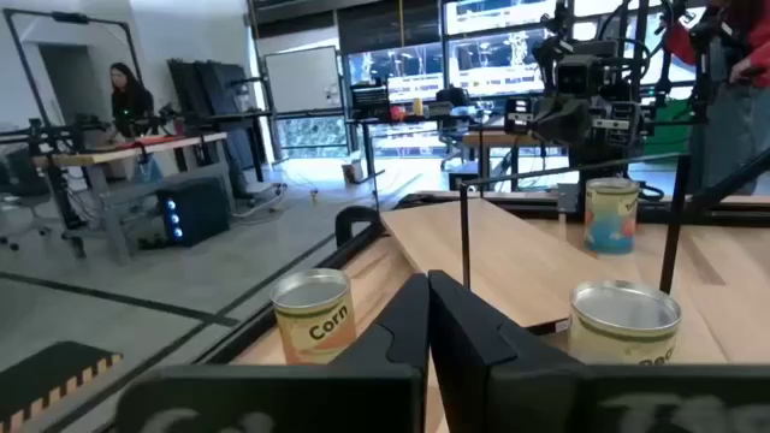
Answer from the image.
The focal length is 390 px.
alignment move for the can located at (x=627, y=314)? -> right by 15.3 centimeters / down by 9.6 centimeters
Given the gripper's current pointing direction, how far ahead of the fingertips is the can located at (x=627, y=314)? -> about 13.2 centimeters
